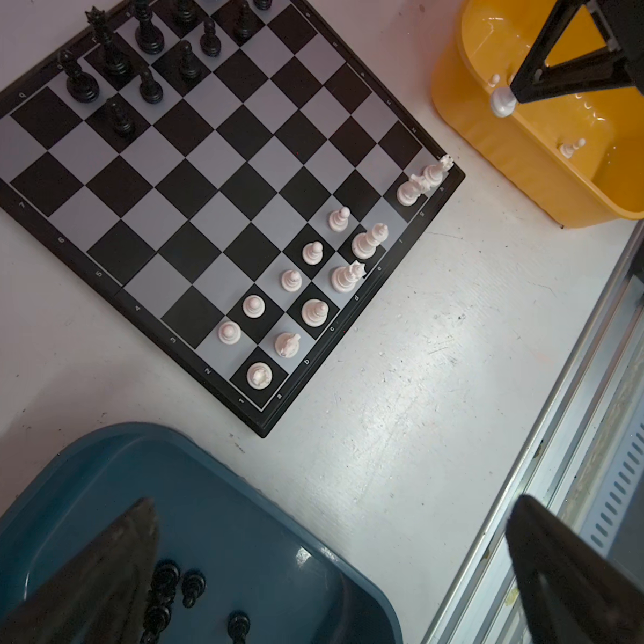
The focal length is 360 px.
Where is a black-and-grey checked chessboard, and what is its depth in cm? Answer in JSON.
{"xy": [179, 213], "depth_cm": 26.7}
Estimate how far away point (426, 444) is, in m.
0.32
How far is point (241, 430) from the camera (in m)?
0.28
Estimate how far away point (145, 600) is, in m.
0.09
